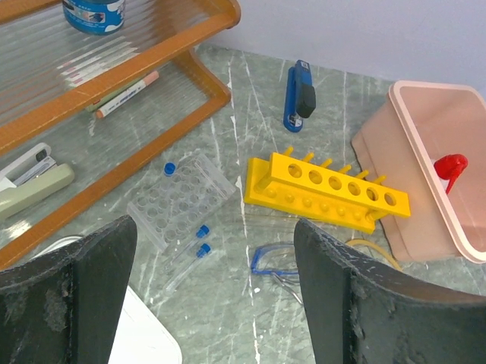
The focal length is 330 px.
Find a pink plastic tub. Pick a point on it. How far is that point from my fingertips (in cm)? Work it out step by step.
Where the fingertips would meet: pixel (214, 222), depth: about 14.9 cm
Pink plastic tub: pixel (433, 123), depth: about 64.5 cm
Forward = object depth - fingertip depth = 64.5 - 14.9 = 49.6 cm
Right of the fingertips: about 41.4 cm
Down from the fingertips: about -13.8 cm
Distance = sqrt(forward^2 + right^2 + down^2) = sqrt(49.6^2 + 41.4^2 + (-13.8)^2) = 66.1 cm
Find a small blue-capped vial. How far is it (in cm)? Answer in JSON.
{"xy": [168, 168], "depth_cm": 40.3}
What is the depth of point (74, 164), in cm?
44.9
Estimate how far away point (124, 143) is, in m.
0.483
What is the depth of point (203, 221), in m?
0.475
